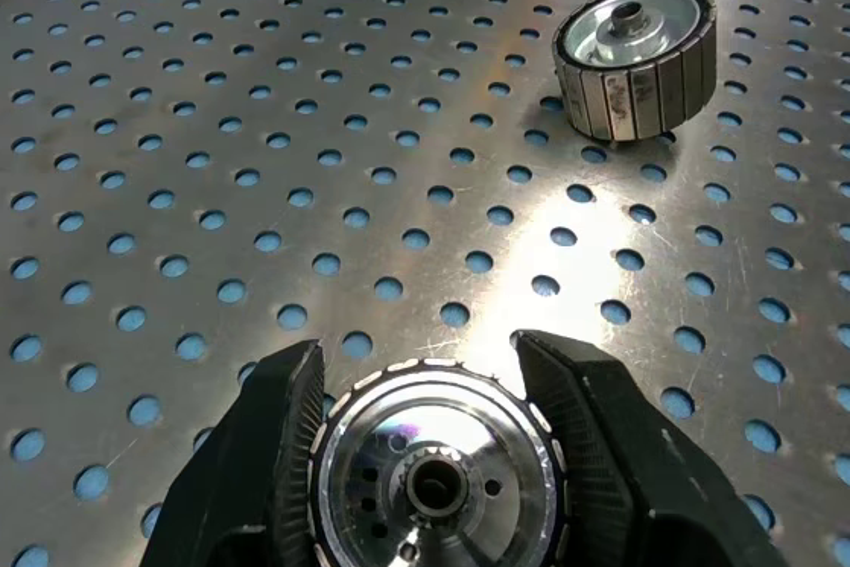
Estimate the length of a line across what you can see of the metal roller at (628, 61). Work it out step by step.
Physical size: about 4.2 cm
Opposite edges: (555, 61), (715, 61)
Apparent size = 715 - 555 = 160 px
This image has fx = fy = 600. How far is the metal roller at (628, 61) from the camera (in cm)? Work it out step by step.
Distance = focal length * physical size / apparent size = 600 * 4.2 / 160 = 15.8 cm
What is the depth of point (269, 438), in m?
0.08
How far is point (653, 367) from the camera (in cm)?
13.2
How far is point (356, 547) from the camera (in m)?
0.08
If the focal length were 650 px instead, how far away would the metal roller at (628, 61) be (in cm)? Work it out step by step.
Distance = focal length * physical size / apparent size = 650 * 4.2 / 160 = 17.1 cm
